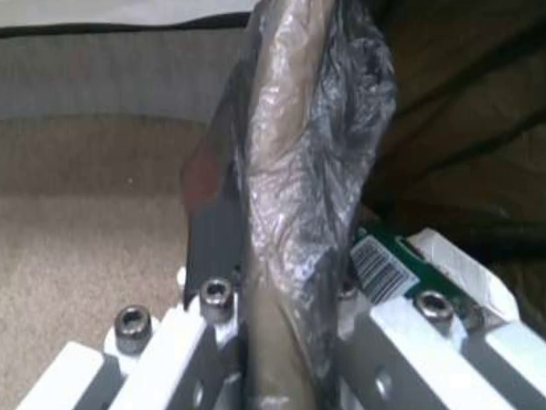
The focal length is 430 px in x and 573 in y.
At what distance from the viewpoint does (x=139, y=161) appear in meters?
0.59

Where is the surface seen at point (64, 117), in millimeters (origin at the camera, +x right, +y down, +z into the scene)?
(-312, -97, 606)

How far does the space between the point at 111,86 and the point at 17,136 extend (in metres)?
0.16

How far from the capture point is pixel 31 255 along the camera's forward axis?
51.4 centimetres

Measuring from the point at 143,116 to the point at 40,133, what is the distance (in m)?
0.15

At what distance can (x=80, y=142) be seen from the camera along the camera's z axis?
592mm

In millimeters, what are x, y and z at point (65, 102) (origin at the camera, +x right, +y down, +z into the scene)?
(-302, -111, 589)

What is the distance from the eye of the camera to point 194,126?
24.41 inches

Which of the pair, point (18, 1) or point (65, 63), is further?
point (65, 63)

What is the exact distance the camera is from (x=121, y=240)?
0.54 meters

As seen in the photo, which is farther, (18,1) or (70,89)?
(70,89)

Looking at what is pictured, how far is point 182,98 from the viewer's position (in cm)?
58.4

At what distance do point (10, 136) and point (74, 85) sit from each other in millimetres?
120

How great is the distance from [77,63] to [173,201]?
19.0 cm

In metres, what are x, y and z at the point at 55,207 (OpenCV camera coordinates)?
(-0.292, 0.004, 0.545)

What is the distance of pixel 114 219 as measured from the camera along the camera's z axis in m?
0.55

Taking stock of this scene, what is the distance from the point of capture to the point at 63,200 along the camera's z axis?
55.1cm

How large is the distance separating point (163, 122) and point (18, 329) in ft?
0.93

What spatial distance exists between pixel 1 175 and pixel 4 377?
22.1 centimetres

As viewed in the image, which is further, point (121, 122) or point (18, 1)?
point (121, 122)

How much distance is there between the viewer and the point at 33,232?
1.728ft
